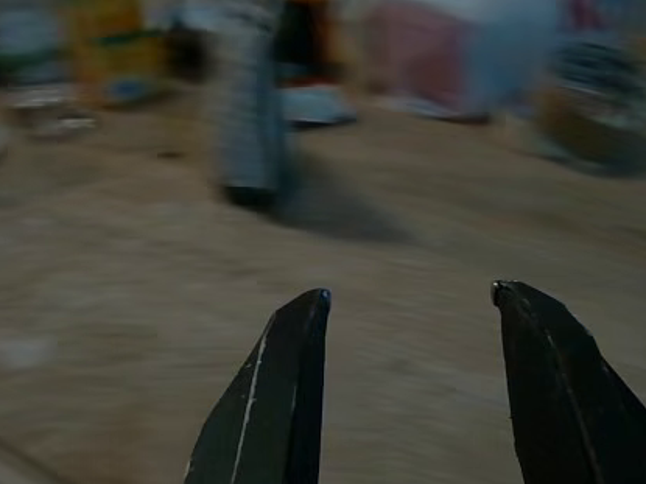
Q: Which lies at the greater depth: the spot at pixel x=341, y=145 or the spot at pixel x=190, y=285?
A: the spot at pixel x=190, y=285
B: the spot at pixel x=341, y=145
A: B
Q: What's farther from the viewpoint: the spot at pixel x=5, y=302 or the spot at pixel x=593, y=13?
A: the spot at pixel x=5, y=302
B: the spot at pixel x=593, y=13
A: B
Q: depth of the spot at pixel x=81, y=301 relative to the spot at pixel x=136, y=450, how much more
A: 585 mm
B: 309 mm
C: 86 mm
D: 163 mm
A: C
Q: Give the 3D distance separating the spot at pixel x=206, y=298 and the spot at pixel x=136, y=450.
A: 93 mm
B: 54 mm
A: A
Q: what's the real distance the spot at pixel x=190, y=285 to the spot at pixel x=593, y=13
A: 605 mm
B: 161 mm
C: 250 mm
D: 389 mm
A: D
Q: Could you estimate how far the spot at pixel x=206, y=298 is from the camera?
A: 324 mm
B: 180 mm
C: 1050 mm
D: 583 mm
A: A
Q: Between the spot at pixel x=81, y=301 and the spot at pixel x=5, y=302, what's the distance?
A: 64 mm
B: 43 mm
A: B
